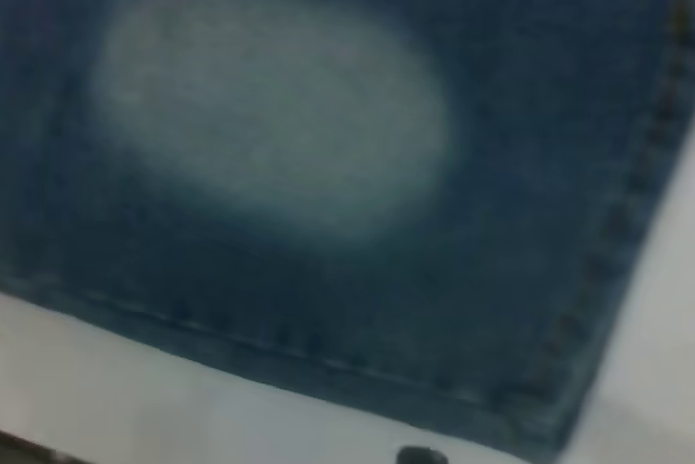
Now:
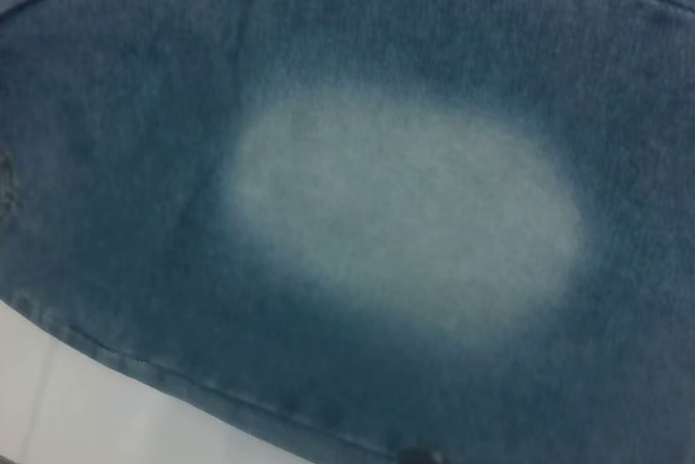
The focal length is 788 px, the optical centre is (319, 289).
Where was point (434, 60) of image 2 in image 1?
out of view
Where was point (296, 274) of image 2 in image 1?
[177, 181]
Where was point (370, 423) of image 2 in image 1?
[259, 322]
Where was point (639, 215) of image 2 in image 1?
[502, 105]
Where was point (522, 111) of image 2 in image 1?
[391, 5]
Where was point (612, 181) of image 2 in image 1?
[477, 73]
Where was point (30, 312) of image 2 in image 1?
out of view
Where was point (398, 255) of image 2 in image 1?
[277, 156]
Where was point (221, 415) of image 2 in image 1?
[109, 327]
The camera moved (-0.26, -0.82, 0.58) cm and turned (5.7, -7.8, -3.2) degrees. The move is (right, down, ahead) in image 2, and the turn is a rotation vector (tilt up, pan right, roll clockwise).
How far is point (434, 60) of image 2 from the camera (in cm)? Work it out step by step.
In image 1: out of view, so can't triangulate
Depth by eye ≈ 33.8 cm
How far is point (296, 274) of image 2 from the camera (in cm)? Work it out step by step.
In image 1: (177, 181)
Lens distortion: small
Corrected for the turn = (177, 181) rotated by (-5.7, 7.8, 3.2) degrees = (290, 257)
Parallax in y = 257 - 274 = -17 px
Pixels from centre = 257 - 289 = -32 px
Depth = (focal length · move down - pixels from centre · move ahead) / parallax = (788 · (-0.82) - (-32) · 0.58) / (-17) = (-646.16 - (-18.56)) / (-17) = -627.6 / (-17) = 36.9 cm
